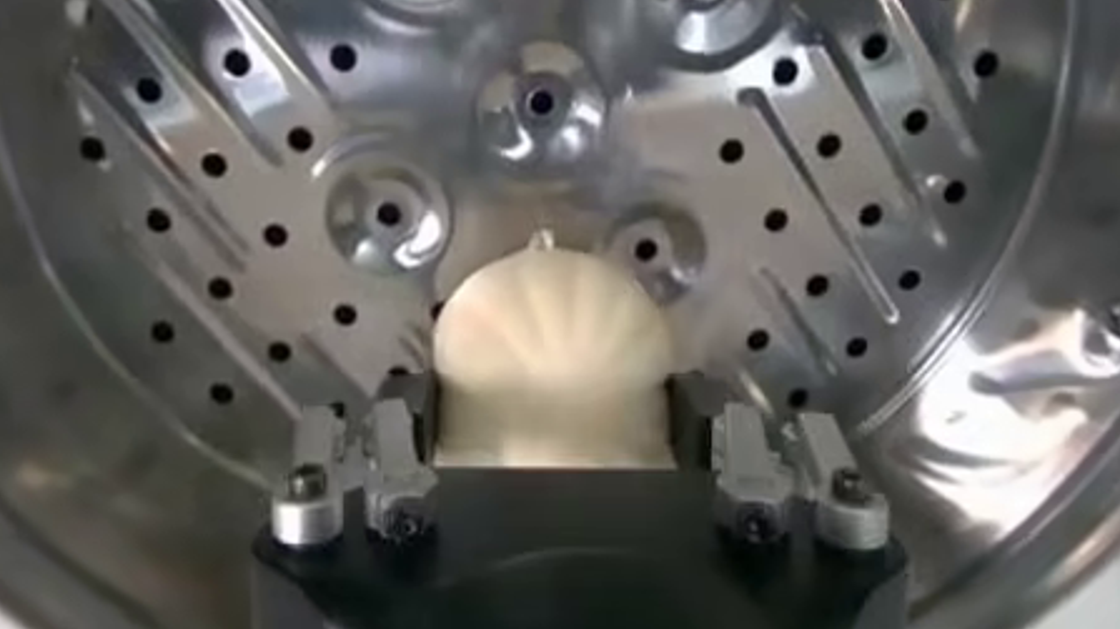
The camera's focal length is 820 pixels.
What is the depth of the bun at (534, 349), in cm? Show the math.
Actual size ≈ 6.5 cm
Edge pixels: (434, 349), (670, 349)
Size in pixels = 670 - 434 = 236 px
Distance = focal length × actual size / size in pixels = 820 × 6.5 / 236 = 22.6 cm
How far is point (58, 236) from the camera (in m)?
0.218
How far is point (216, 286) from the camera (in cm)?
23.0
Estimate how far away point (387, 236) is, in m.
0.223
